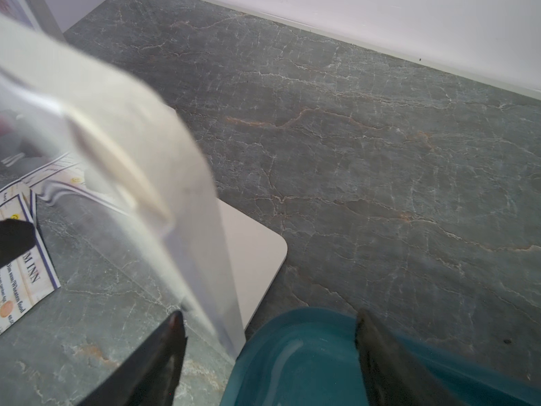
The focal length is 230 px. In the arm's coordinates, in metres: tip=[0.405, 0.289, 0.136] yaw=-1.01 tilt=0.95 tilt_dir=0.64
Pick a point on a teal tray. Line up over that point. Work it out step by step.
Teal tray: at (298, 360)
Spot straight below the gripper: (284, 324)
Offset right in the picture ≈ 0.010 m
Offset up in the picture ≈ -0.024 m
Picture right, in the arm's axes = (cos(yaw), sin(yaw)) = (cos(-1.01), sin(-1.01)) = (0.532, -0.847)
Picture up, in the arm's axes = (-sin(yaw), cos(yaw)) = (0.847, 0.532)
Move = offset right × picture right + offset up × picture up = 0.010 × (0.532, -0.847) + (-0.024) × (0.847, 0.532) = (-0.015, -0.021) m
Goal = tip + move = (0.405, 0.289) + (-0.015, -0.021) = (0.390, 0.268) m
Distance to move = √((-0.015)² + (-0.021)²) = 0.026 m
Already lined up (within 0.02 m)? 0.026 ≥ 0.02, so no
